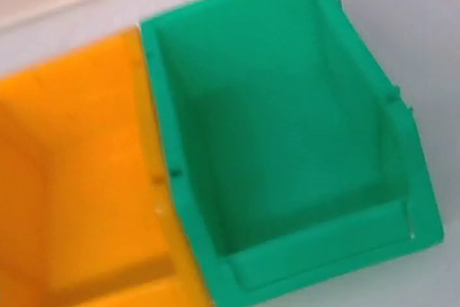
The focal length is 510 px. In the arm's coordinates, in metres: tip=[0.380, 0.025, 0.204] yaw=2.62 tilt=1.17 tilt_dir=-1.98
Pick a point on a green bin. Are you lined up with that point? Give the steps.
Green bin: at (283, 128)
Going straight down, the gripper lands: below the image
Offset right in the image ≈ -0.013 m
Offset up in the image ≈ 0.169 m
Image right, in the arm's axes = (cos(yaw), sin(yaw)) = (cos(2.62), sin(2.62)) = (-0.867, 0.498)
Image up, in the arm's axes = (-sin(yaw), cos(yaw)) = (-0.498, -0.867)
Move = offset right · image right + offset up · image up = -0.013 · (-0.867, 0.498) + 0.169 · (-0.498, -0.867) = (-0.073, -0.153) m
Goal = tip + move = (0.380, 0.025) + (-0.073, -0.153) = (0.307, -0.128) m
Distance to move = √((-0.073)² + (-0.153)²) = 0.170 m
Lined up (within 0.02 m)? 0.170 ≥ 0.02, so no
